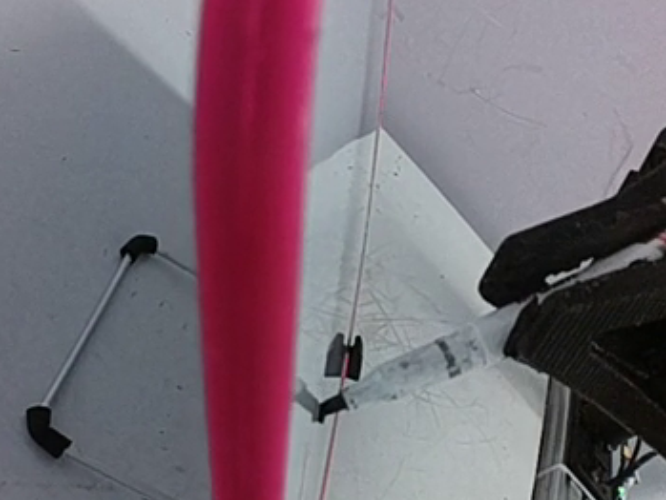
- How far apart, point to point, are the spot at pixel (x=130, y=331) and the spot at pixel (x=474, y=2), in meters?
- 0.581 meters.
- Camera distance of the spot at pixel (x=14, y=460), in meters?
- 0.247 meters.
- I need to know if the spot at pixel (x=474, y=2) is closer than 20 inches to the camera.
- No.
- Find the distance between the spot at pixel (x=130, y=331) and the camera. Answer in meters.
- 0.337 meters.
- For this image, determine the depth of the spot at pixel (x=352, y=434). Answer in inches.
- 16.3 inches.
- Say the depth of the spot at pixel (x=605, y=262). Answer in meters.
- 0.126 meters.
